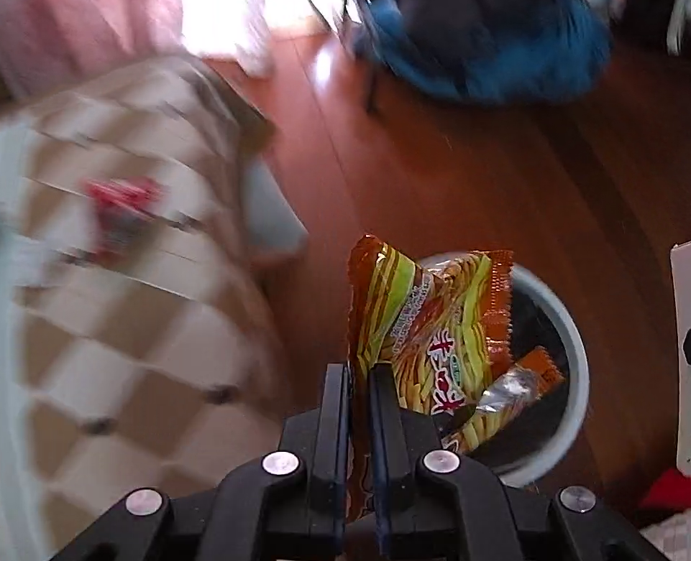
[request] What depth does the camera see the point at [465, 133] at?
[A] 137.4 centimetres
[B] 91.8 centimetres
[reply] B
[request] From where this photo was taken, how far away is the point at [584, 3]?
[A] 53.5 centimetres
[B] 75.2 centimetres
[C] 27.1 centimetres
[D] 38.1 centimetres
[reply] B
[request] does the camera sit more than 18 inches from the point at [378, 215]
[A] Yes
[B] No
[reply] A
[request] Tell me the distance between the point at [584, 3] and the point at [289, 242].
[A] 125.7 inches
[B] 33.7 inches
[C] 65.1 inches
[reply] B
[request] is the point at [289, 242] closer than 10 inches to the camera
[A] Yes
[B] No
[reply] B
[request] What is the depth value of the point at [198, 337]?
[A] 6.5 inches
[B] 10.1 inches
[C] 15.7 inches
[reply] B
